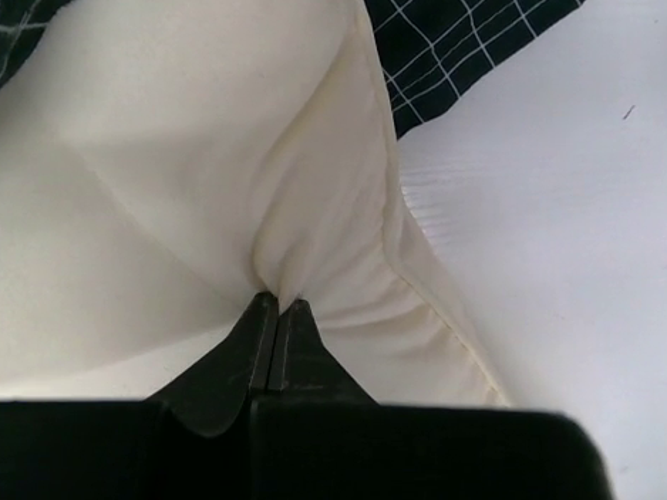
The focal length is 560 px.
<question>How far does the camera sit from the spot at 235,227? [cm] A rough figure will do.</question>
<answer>17 cm</answer>
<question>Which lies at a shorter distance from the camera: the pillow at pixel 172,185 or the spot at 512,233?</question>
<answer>the pillow at pixel 172,185</answer>
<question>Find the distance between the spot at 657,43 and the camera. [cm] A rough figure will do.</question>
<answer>22 cm</answer>
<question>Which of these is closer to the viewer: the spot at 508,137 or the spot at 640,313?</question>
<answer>the spot at 508,137</answer>
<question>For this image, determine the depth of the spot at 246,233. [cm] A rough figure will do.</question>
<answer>17 cm</answer>
